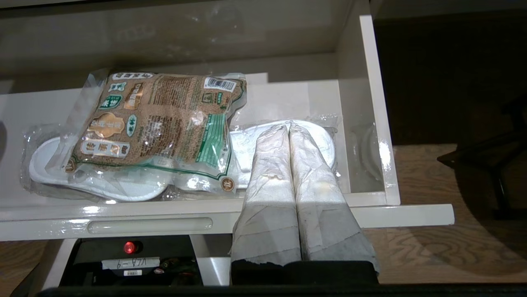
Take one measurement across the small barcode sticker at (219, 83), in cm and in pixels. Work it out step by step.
Real size: about 5.5 cm
Opposite edges: (204, 82), (235, 86)
Size in the image = sqrt((235 - 204)^2 + (86 - 82)^2) = 31 px
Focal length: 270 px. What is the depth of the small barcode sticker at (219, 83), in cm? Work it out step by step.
Depth = focal length * real size / size in the image = 270 * 5.5 / 31 = 47.9 cm
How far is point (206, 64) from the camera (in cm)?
52.8
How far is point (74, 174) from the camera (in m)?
0.430
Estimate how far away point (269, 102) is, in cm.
50.2
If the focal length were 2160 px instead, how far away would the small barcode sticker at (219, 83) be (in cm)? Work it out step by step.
Depth = focal length * real size / size in the image = 2160 * 5.5 / 31 = 383.2 cm
